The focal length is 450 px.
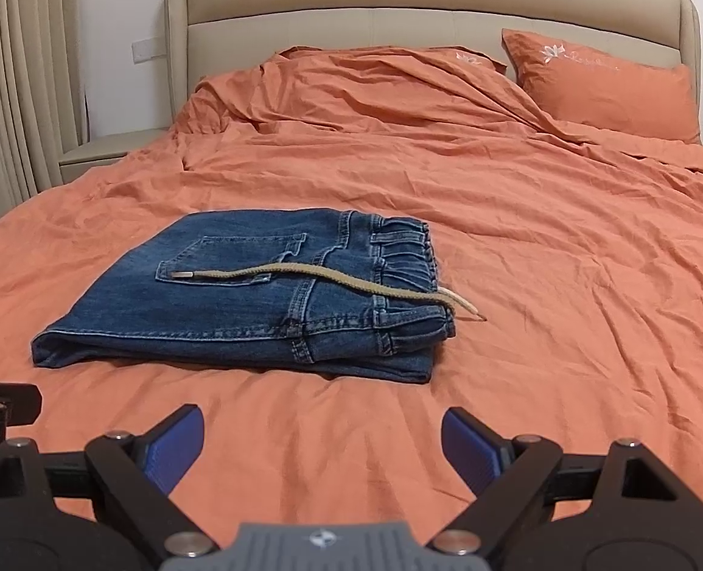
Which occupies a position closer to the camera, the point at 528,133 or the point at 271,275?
the point at 271,275

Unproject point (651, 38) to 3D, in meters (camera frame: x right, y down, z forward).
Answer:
(1.116, -0.915, 1.199)

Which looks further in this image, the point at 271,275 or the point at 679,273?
the point at 679,273

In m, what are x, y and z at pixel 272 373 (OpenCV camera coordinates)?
(-0.047, 0.052, 0.262)

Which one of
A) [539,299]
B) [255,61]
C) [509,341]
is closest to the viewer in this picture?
[509,341]

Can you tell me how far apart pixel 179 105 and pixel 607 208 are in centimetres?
140.1

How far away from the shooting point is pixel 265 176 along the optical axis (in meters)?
0.627

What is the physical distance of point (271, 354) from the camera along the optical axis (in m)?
0.267

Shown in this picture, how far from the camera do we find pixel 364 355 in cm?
26.4

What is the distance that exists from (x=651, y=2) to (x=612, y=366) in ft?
5.474

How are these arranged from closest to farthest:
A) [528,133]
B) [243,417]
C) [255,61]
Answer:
[243,417] → [528,133] → [255,61]

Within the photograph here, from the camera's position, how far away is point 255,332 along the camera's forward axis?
278 mm

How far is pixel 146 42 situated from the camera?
1470mm

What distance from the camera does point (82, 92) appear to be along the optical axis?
5.169 ft

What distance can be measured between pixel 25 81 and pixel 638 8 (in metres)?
2.228

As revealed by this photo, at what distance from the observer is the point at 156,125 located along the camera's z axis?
1609mm

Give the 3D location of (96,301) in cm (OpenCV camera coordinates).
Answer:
(-20.0, 1.1, 31.4)

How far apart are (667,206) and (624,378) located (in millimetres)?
519

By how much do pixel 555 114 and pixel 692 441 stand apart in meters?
1.177

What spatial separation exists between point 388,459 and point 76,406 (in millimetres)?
195

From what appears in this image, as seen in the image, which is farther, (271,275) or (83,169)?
(83,169)

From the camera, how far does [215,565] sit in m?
0.048

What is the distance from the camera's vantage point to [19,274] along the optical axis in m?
0.390
